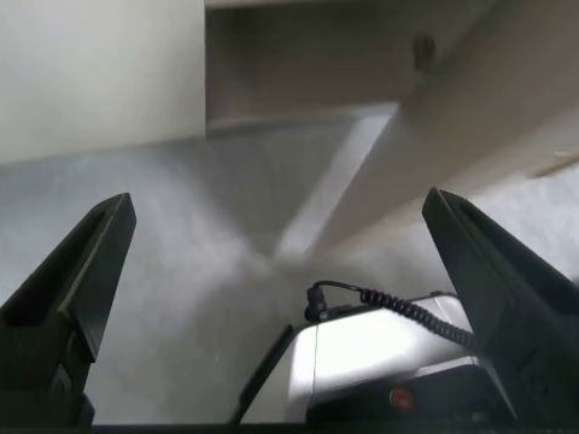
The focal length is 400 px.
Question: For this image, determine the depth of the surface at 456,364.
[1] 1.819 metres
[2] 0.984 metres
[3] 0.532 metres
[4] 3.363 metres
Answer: 3

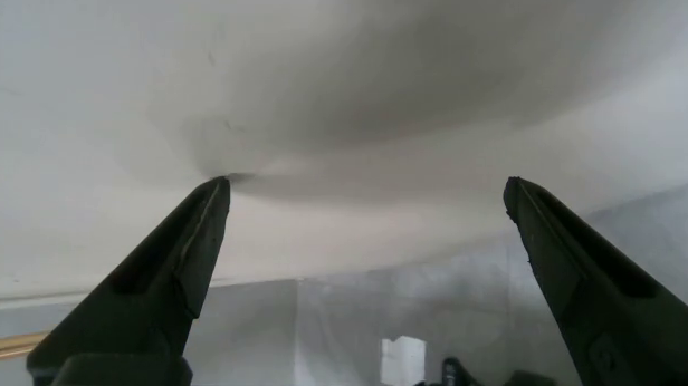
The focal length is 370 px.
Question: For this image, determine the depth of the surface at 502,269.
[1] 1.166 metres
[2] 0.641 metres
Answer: 2

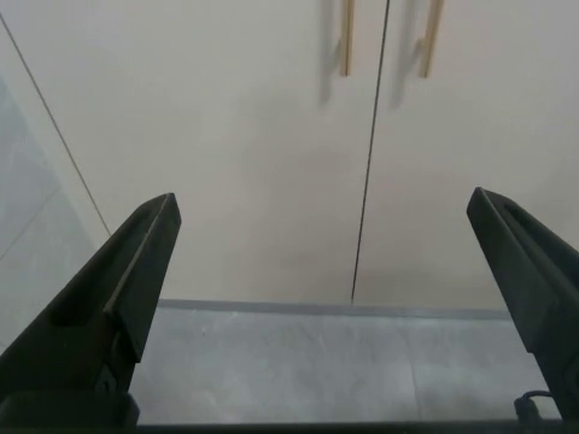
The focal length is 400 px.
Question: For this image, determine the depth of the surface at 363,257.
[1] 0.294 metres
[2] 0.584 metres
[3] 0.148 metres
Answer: 2

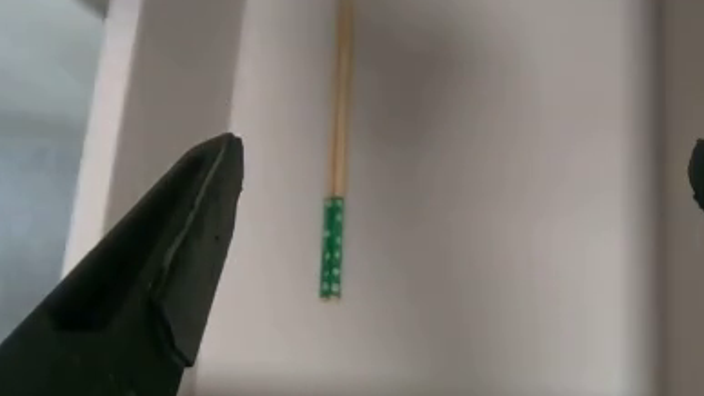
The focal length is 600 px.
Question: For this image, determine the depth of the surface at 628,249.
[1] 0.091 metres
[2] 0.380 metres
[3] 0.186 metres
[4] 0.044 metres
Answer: 2

